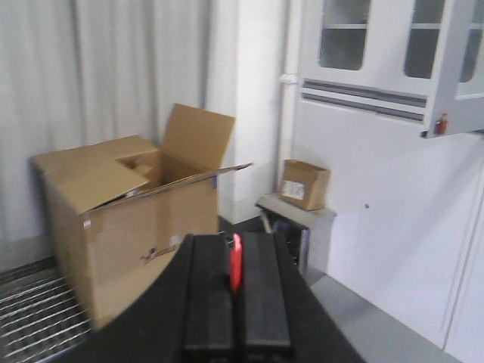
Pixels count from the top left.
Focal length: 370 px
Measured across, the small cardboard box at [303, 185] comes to 20.4 centimetres.
